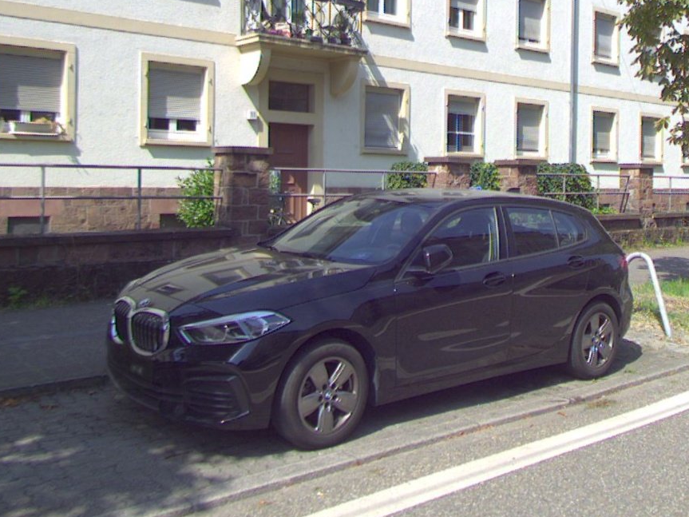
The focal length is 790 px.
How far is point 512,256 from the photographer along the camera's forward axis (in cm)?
559

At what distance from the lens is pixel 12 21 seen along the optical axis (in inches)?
536

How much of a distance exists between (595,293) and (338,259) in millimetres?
2403

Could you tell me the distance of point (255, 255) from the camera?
17.4ft

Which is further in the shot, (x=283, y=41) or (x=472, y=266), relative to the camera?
(x=283, y=41)

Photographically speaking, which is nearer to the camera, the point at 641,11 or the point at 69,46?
the point at 641,11

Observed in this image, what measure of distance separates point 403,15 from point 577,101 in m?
7.12

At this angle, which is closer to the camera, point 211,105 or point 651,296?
point 651,296

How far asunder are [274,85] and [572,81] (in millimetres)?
9431

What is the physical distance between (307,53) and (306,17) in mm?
1060

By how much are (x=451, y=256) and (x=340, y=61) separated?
12.9 metres

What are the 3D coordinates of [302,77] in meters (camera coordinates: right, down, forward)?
(-0.89, -3.81, 17.18)

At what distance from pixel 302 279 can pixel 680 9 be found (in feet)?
19.2

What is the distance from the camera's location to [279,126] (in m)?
17.2

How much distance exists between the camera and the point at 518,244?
22.0ft

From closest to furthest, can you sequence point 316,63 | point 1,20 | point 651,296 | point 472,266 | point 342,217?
point 472,266 → point 342,217 → point 651,296 → point 1,20 → point 316,63

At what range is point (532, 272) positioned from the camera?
18.5ft

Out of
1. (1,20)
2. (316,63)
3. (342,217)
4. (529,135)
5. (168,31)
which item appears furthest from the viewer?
(529,135)

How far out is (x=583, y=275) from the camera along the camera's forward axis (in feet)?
19.7

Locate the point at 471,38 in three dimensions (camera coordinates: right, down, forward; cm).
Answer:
(334, -553, 2020)

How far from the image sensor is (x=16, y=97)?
550 inches

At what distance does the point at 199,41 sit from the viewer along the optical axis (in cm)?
1568

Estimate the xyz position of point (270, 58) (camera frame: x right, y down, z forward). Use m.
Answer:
(-1.57, -4.09, 16.68)
